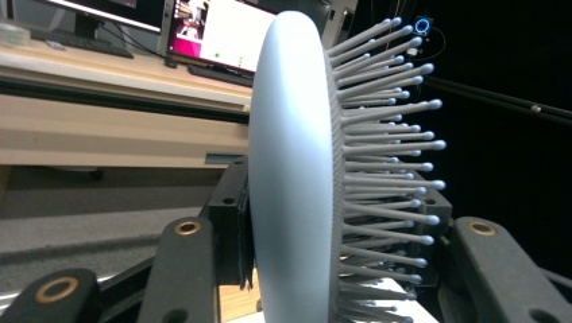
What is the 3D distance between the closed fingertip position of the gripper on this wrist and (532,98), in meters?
1.138

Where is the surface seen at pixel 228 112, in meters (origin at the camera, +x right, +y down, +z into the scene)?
(-0.198, -0.170, 1.022)

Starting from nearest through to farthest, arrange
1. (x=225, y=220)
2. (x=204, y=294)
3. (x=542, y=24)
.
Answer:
(x=204, y=294), (x=225, y=220), (x=542, y=24)

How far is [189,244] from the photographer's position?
0.066 m

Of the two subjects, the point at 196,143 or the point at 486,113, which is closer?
the point at 486,113

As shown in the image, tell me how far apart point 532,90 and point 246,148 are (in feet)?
3.828

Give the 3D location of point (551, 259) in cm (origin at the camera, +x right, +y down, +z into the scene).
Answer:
(82.0, 30.4, 89.6)

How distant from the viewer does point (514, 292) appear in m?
0.052

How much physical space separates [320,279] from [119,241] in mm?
1463

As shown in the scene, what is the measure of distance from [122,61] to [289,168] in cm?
138.0

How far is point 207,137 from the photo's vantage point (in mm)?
1378

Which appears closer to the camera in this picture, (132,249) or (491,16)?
(491,16)

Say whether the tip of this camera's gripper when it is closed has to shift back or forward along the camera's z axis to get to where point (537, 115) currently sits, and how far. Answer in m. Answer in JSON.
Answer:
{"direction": "forward", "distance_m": 0.796}

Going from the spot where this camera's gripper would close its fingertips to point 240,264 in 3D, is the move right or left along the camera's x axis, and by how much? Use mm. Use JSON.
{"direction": "left", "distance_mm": 23}

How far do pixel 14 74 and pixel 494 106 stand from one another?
1.569 m

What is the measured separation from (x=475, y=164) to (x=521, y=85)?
30.7 cm

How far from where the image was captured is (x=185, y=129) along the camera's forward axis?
4.282 feet

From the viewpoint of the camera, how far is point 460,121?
1144mm

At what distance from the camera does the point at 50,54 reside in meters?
0.963

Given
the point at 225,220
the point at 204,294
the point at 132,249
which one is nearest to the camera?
the point at 204,294

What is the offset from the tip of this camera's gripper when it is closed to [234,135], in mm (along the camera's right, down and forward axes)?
(-264, -133, 1331)

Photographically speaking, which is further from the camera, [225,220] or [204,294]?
[225,220]

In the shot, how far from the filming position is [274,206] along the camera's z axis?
0.066 meters

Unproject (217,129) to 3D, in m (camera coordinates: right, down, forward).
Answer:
(-0.319, -0.147, 1.382)

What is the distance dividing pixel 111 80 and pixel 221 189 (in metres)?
1.126

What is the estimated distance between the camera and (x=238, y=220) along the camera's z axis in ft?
0.253

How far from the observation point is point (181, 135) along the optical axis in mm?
1311
